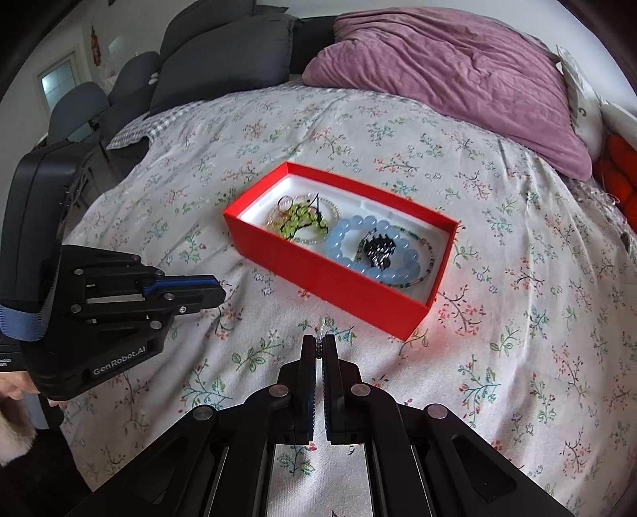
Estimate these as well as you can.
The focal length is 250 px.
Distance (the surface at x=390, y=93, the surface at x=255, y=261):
21 inches
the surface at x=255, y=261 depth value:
9 inches
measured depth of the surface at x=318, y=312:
8 inches
